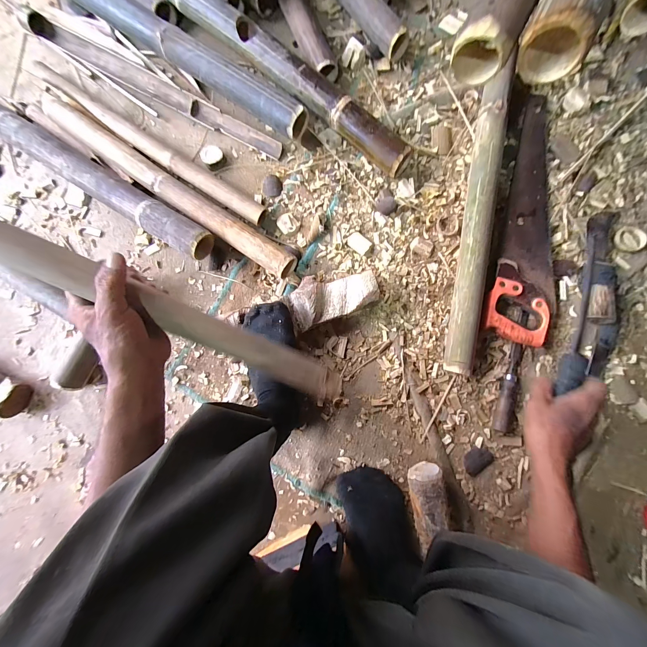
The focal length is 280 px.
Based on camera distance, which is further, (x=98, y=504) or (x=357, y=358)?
(x=357, y=358)

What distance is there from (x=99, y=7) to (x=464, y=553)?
3.856ft

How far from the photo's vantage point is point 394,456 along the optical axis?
0.541 metres

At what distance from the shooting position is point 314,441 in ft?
1.791

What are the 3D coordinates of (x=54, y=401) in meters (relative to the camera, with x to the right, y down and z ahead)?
(-0.564, 0.163, 0.583)

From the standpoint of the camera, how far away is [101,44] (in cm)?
63.0

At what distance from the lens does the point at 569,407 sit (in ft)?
1.230

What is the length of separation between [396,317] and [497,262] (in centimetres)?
22.2

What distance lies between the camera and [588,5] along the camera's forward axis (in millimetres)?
245

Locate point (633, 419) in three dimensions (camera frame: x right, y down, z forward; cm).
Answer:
(58.8, 18.3, 52.8)

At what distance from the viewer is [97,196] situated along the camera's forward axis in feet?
1.846

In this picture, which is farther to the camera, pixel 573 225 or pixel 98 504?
pixel 573 225

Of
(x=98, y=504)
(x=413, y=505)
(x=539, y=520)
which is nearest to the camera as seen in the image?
(x=98, y=504)

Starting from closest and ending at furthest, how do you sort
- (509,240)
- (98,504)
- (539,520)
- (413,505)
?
(98,504) < (539,520) < (413,505) < (509,240)

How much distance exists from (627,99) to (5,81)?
1399mm

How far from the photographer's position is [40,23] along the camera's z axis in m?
0.636

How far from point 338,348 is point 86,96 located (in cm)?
77.7

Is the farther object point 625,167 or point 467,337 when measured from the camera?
point 625,167

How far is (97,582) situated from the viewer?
136mm

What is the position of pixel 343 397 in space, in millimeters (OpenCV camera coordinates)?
(41, 147, 554)

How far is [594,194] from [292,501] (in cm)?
85.6

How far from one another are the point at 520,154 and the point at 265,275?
1.894 feet

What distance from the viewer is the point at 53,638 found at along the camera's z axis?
0.118 m
